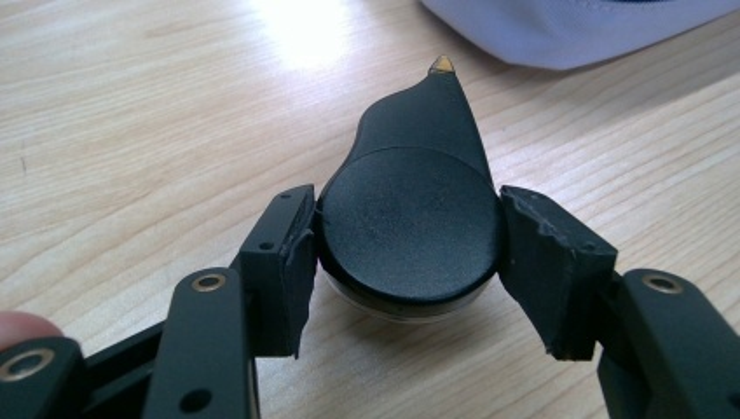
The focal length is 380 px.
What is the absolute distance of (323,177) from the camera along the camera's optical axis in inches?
5.58

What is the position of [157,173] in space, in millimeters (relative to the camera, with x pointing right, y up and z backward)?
(-81, 14, -144)

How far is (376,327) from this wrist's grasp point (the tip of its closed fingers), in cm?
3.0

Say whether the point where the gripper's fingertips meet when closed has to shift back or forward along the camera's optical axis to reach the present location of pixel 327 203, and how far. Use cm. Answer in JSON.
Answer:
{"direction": "back", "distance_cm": 2.2}

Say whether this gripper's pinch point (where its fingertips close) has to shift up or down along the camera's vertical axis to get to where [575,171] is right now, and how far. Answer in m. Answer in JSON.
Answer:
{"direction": "up", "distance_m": 0.022}

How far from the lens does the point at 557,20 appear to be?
0.424ft

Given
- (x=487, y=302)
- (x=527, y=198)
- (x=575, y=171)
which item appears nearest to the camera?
(x=527, y=198)

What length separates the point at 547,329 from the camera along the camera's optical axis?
76mm

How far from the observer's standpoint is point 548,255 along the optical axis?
0.075 meters

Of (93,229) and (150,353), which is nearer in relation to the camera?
(150,353)

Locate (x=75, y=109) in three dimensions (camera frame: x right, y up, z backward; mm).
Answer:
(-126, 43, -160)

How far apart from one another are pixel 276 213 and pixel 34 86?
162 mm

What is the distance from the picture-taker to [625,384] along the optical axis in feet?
0.208

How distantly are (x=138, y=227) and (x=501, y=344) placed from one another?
0.127m

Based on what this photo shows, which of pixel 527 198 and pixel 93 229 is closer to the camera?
pixel 527 198

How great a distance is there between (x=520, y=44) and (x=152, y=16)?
0.578ft

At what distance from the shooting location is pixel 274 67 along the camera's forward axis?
170 millimetres

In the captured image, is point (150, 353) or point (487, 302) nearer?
point (150, 353)

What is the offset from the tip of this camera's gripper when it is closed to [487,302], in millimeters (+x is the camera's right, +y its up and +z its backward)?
(27, -22, -5)

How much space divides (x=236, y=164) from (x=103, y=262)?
0.181 feet

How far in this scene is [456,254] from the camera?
8.3cm

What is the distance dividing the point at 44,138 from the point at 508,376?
19.4 cm

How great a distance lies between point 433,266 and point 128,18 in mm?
204

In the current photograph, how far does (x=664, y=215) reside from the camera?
13.1cm

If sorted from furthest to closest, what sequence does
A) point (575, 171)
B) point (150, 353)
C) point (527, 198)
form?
point (575, 171) > point (527, 198) > point (150, 353)

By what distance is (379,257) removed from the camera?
8.3 centimetres

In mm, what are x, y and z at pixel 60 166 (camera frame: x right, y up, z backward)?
(-120, 17, -146)
